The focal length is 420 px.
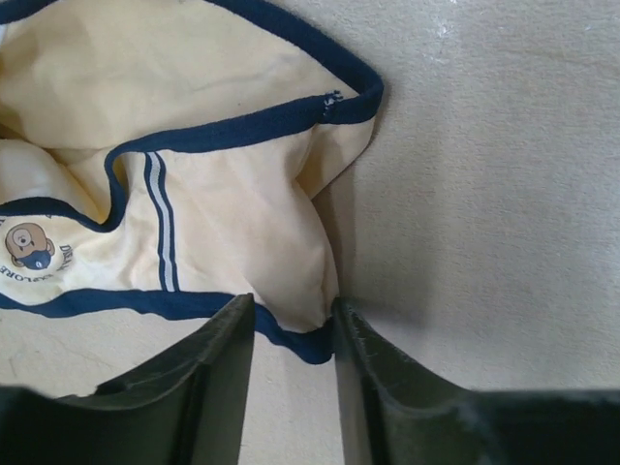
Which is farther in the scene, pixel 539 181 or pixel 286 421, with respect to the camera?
pixel 286 421

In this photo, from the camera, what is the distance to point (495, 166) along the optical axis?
0.114m

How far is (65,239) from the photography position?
0.177 metres

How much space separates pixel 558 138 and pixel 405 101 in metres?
0.040

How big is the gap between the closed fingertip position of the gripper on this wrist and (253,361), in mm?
51

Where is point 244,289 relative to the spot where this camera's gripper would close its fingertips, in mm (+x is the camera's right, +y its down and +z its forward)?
(-19, -4, 11)

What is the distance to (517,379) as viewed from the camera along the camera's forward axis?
0.137 meters

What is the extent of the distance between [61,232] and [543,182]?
18.0 centimetres

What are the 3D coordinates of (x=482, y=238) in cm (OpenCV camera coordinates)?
(5.1, 0.2, 12.3)

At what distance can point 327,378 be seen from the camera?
0.170 meters

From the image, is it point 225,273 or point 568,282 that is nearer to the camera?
point 568,282

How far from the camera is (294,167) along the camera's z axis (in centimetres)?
12.3

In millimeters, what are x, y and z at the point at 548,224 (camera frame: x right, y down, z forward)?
(66, -2, 115)

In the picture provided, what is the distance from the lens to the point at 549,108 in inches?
4.09

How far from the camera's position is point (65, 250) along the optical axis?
0.589ft

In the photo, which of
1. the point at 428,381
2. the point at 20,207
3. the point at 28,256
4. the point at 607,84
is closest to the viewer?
the point at 428,381

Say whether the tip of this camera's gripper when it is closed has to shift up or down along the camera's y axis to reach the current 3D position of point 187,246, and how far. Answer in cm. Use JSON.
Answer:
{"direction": "up", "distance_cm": 2.0}

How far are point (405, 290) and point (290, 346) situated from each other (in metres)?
0.048

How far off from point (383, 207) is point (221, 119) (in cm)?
5.8

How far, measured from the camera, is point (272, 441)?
7.90 inches

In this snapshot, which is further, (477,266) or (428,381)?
(477,266)

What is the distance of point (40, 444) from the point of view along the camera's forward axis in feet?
0.111

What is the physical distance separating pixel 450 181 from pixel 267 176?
2.10 inches

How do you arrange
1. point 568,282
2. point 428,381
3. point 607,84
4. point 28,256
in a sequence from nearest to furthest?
1. point 428,381
2. point 607,84
3. point 568,282
4. point 28,256

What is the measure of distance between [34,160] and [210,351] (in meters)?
0.114

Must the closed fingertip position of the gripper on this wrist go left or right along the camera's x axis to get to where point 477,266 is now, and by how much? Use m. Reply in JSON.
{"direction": "right", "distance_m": 0.057}

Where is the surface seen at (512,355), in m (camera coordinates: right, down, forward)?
(0.066, 0.040, 0.134)
